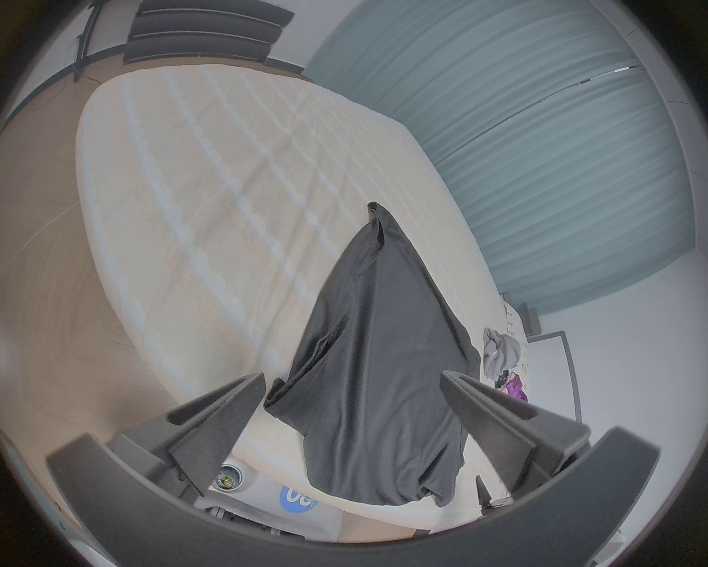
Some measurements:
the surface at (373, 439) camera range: 203 mm
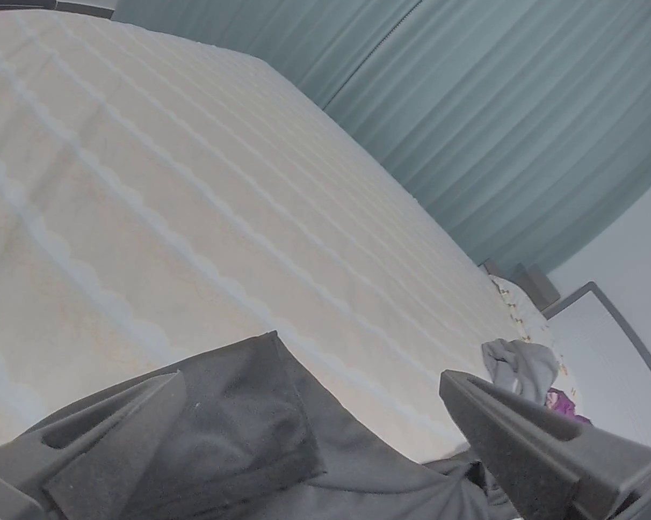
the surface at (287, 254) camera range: 296 mm
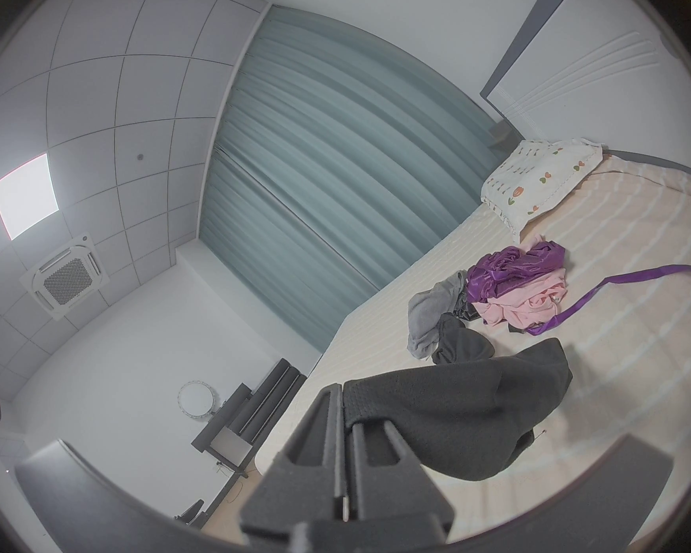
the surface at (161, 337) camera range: 2179 mm
